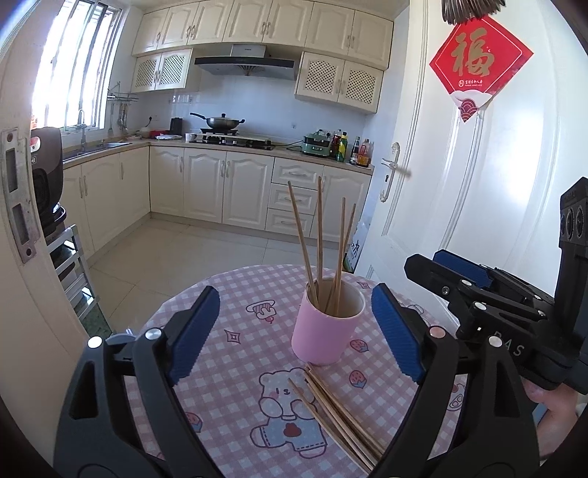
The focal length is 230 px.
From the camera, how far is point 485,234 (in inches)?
15.79

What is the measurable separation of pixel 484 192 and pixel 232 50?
2124 millimetres

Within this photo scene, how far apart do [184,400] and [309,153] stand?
194.4 cm

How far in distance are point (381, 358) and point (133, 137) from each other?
2705mm

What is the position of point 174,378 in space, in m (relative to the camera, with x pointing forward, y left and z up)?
(0.058, 0.042, -0.053)

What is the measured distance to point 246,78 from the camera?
6.310 ft

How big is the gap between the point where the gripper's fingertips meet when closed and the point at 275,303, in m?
0.28

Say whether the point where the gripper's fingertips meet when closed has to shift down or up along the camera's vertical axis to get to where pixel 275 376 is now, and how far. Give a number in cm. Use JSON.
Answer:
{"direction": "down", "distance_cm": 16.5}

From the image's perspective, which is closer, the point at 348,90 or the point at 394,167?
the point at 394,167

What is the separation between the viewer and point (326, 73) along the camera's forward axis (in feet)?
5.50

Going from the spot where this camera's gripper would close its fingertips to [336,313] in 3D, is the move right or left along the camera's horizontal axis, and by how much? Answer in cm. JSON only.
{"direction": "right", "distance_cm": 5.6}

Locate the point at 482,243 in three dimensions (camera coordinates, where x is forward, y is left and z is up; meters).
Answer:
(0.409, -0.449, -0.042)

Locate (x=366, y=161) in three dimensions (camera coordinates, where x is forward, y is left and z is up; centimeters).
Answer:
(186.2, -61.3, 57.1)

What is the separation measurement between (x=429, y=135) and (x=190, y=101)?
7.731ft

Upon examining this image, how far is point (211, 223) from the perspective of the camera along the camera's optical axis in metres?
2.01

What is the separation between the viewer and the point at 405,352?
0.241ft

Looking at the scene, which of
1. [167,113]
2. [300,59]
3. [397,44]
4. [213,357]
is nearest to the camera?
[213,357]

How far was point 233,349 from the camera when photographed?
0.28m

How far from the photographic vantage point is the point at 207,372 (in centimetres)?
23.7

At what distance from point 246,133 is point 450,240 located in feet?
6.99

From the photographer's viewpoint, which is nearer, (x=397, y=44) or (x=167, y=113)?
(x=397, y=44)

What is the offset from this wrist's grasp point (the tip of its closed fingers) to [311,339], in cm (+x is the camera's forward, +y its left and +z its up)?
(13.3, -2.0, -10.9)

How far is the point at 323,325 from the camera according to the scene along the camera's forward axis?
0.803 ft

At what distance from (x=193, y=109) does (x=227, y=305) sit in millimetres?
2396

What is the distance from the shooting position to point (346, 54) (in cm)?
150.9

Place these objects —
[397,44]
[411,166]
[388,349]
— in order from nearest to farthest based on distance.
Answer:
1. [388,349]
2. [411,166]
3. [397,44]

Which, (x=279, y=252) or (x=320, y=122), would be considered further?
(x=320, y=122)
